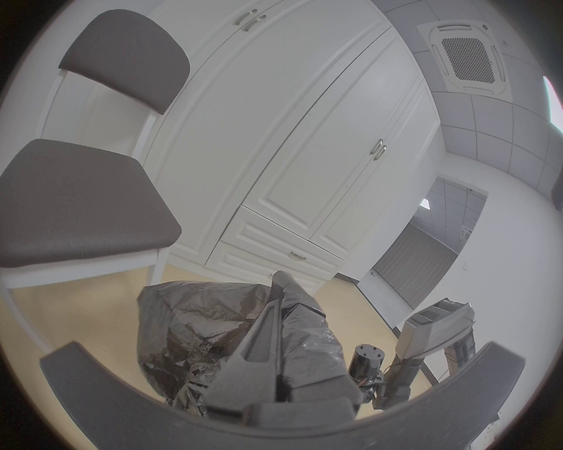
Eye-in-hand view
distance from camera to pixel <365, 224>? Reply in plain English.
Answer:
Somewhere near 87.7 centimeters.
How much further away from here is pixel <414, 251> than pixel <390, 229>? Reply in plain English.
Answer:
By about 276.8 centimeters.
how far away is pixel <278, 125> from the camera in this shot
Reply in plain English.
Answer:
Looks like 48.6 centimeters.
